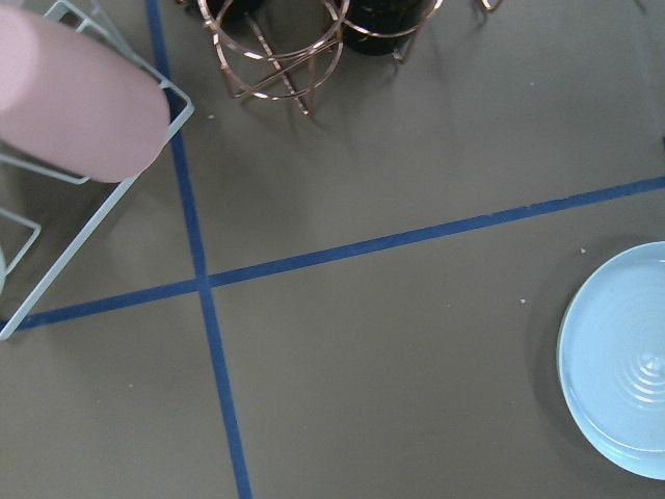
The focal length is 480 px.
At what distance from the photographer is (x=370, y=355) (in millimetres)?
380

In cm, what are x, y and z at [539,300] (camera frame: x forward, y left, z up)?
(39.3, -16.8, -3.9)

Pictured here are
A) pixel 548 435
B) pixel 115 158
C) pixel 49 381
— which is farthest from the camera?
pixel 548 435

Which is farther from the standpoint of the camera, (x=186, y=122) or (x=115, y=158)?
(x=186, y=122)

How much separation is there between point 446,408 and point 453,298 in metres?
0.086

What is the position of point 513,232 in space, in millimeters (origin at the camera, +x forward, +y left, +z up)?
(394, -147, 16)

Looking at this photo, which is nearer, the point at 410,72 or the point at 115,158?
the point at 115,158

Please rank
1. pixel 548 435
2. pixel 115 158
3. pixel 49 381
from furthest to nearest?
pixel 548 435 → pixel 49 381 → pixel 115 158

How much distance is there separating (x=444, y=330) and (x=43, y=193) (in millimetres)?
328

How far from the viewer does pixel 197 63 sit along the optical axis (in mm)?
384

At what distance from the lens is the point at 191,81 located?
383 mm

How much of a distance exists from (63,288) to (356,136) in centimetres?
25.5

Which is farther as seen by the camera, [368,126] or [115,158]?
[368,126]

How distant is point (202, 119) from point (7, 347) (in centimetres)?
22.7

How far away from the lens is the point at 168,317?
37.1cm

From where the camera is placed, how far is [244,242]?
378 mm

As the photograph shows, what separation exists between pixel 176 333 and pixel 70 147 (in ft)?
0.532

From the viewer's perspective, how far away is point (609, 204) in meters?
0.401

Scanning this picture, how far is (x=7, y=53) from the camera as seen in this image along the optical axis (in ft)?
0.736

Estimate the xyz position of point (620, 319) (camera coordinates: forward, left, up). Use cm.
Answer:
(39.1, -23.4, -5.5)

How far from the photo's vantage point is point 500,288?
39.1 cm

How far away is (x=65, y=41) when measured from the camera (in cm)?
24.2

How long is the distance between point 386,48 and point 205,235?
0.670 ft
